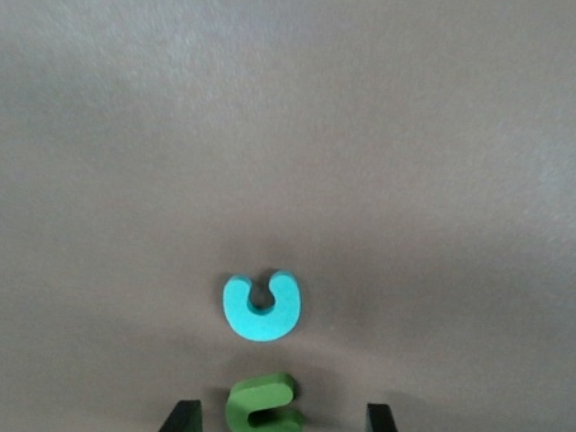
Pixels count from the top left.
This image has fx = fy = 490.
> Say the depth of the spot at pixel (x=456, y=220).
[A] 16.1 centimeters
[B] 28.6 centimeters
A
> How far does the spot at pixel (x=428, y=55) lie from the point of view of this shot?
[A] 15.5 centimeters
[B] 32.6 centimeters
A
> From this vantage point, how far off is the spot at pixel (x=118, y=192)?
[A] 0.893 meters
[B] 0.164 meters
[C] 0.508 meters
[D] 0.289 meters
B
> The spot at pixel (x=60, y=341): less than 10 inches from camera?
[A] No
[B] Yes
B
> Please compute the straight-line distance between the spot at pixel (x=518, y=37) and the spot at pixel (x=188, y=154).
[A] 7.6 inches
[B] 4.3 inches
B
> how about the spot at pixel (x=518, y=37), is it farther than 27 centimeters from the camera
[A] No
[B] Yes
A
